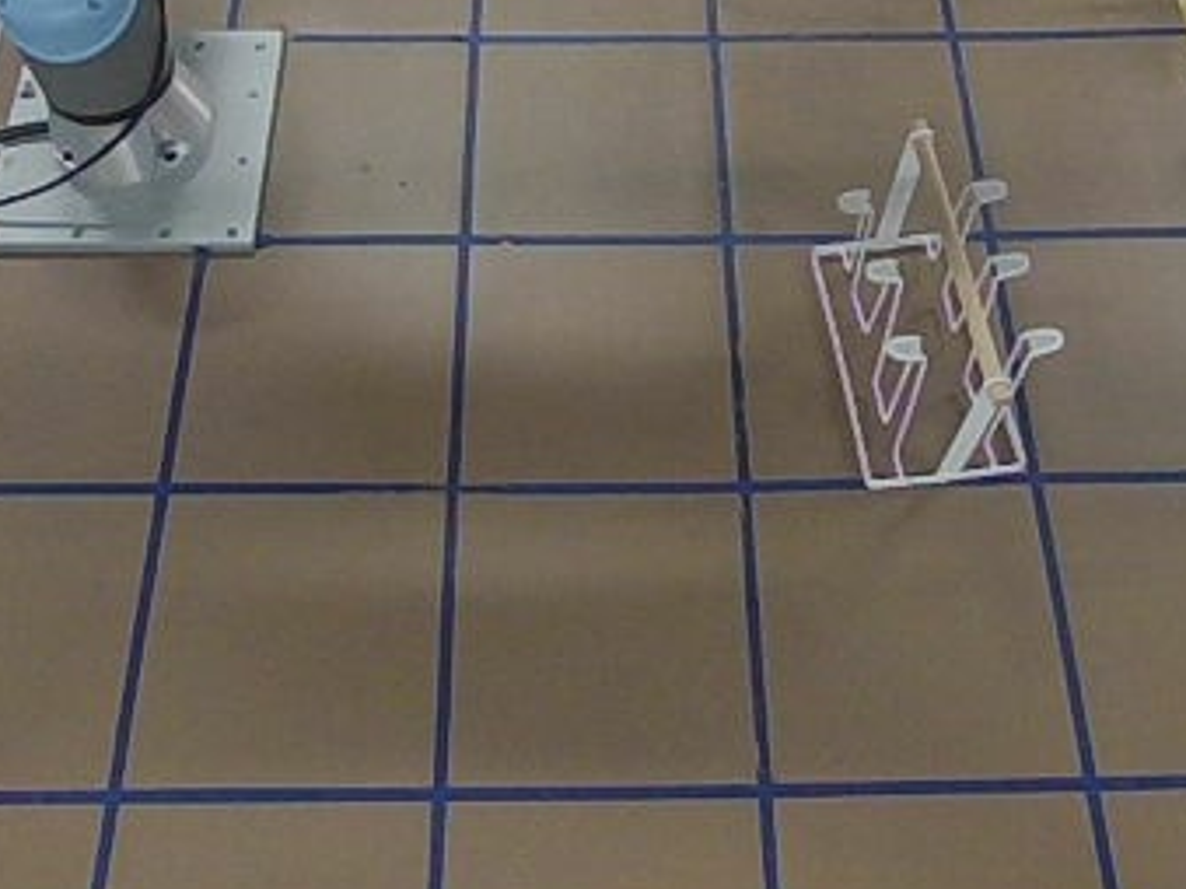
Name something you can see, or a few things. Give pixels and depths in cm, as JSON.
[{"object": "white wire rack", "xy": [932, 372], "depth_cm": 111.0}]
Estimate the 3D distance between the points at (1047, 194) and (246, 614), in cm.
79.7
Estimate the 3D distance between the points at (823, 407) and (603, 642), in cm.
27.2
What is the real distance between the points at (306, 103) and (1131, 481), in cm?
82.2
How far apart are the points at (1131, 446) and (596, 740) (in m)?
0.504
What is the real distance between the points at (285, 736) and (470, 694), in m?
0.141
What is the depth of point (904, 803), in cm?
93.7
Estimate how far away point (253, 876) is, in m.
0.917
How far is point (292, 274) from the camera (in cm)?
116.1
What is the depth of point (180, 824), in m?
0.935
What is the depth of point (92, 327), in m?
1.138
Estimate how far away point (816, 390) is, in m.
1.102
